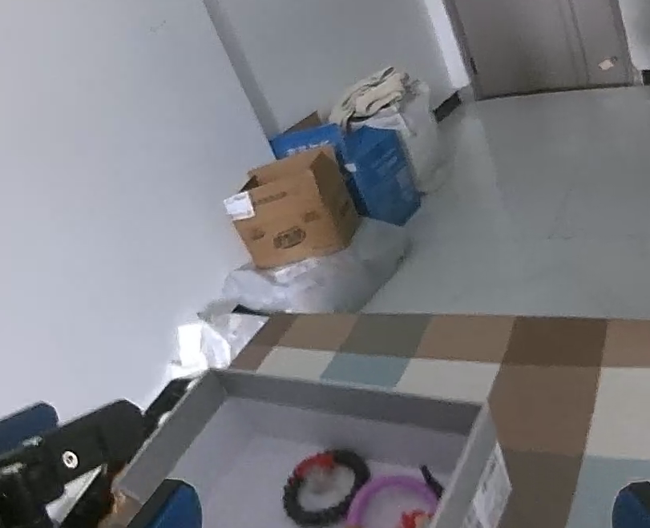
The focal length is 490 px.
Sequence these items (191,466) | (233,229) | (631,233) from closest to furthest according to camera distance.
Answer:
(191,466) < (631,233) < (233,229)

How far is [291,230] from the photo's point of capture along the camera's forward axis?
4.000ft

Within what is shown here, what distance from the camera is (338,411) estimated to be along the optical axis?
0.247 m

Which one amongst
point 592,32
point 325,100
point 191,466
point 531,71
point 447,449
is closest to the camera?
point 447,449

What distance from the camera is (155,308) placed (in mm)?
1146

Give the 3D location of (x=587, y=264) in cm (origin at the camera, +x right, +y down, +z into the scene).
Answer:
(57.4, -1.2, 98.2)

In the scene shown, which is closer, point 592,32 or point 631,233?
point 631,233

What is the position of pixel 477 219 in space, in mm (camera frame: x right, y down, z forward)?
(424, -131, 1349)

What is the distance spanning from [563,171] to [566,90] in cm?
105.5

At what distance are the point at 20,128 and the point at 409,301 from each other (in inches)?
38.53

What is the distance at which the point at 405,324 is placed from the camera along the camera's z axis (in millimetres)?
358

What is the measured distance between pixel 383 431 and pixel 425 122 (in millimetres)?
1490

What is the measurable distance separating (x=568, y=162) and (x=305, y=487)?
4.945 feet

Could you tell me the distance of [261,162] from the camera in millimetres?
1414

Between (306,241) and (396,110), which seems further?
(396,110)

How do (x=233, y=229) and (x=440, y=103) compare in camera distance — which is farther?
(x=440, y=103)

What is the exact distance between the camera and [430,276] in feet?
3.928

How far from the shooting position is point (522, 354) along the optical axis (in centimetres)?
28.2

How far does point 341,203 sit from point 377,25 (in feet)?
3.683

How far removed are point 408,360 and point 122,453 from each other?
21.2 cm

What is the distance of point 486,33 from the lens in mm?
2227

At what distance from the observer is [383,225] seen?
133.0 centimetres

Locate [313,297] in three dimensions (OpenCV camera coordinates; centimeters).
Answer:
(-2.6, 7.6, 113.2)
